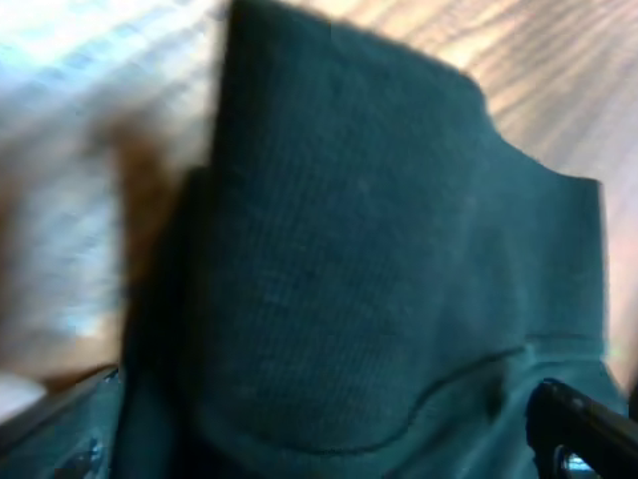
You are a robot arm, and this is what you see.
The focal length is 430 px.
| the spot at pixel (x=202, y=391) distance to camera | 9 centimetres |
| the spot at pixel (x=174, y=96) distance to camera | 9 centimetres |
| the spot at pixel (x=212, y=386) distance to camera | 9 centimetres |
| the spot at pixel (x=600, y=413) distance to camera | 7 centimetres |
